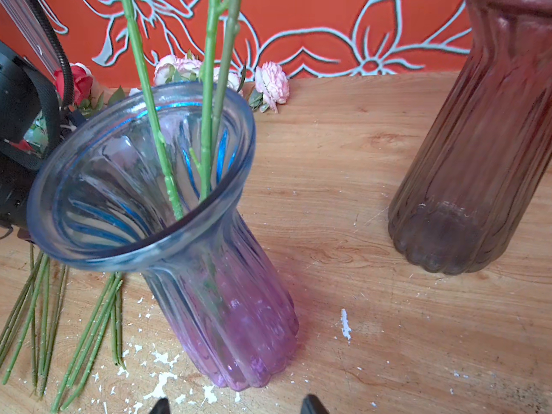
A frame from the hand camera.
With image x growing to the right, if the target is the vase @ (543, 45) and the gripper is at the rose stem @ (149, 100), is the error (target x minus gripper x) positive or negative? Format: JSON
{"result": "positive"}
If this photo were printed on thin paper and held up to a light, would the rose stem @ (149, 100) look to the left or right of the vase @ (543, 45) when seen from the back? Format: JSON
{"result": "right"}
